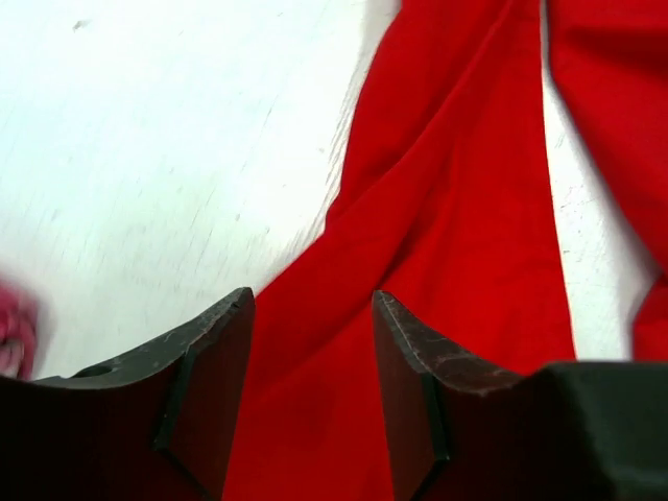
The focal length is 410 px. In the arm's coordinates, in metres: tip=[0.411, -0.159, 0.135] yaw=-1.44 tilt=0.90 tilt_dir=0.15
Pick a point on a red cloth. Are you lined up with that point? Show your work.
Red cloth: pixel (442, 216)
Spot straight below the gripper: (320, 286)
Gap right in the image ≈ 0.074 m
Gap up in the image ≈ 0.043 m
Image right, in the arm's axes = (cos(yaw), sin(yaw)) = (cos(-1.44), sin(-1.44)) = (0.130, -0.991)
Image up, in the arm's axes = (-sin(yaw), cos(yaw)) = (0.991, 0.130)
Move = gap right · image right + gap up · image up = 0.074 · (0.130, -0.991) + 0.043 · (0.991, 0.130) = (0.052, -0.068) m
Goal = tip + move = (0.411, -0.159) + (0.052, -0.068) = (0.463, -0.227) m
Distance to move = √(0.052² + (-0.068)²) = 0.086 m
Lined up (within 0.02 m)? 0.086 ≥ 0.02, so no
